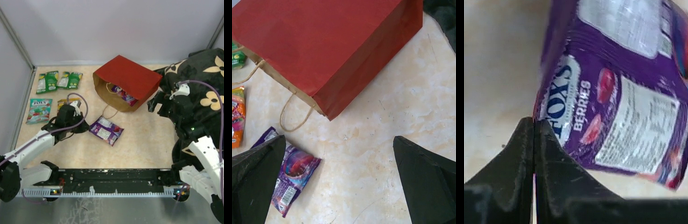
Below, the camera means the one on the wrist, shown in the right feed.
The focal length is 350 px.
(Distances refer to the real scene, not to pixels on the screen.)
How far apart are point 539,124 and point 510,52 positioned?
0.084 metres

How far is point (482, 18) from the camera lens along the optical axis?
0.628 ft

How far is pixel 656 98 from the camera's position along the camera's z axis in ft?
0.661

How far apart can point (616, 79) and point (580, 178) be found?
0.098 meters

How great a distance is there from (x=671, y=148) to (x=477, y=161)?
0.387 ft

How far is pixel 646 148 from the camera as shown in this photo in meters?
0.203

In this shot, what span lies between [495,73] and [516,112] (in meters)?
0.030

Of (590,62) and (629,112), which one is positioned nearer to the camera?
(590,62)

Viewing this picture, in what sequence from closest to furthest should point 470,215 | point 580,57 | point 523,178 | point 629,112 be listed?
point 470,215 → point 523,178 → point 580,57 → point 629,112

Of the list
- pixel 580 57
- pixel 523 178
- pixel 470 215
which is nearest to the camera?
pixel 470 215

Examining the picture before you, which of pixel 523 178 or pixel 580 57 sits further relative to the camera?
pixel 580 57

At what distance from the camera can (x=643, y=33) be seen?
19.3cm

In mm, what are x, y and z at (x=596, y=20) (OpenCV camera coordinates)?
(10, -45, 170)

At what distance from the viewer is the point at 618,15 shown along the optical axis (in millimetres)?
180

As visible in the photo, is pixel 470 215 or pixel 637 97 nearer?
pixel 470 215

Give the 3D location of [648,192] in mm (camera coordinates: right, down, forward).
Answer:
(60, 66, 306)

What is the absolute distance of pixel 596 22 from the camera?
17.0 cm

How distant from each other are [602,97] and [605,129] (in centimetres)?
1.7

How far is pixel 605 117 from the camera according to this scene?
6.88 inches

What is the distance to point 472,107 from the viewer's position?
0.662 ft

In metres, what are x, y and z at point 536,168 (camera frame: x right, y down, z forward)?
(-0.011, 0.015, 0.096)

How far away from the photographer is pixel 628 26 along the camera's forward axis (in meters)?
0.185
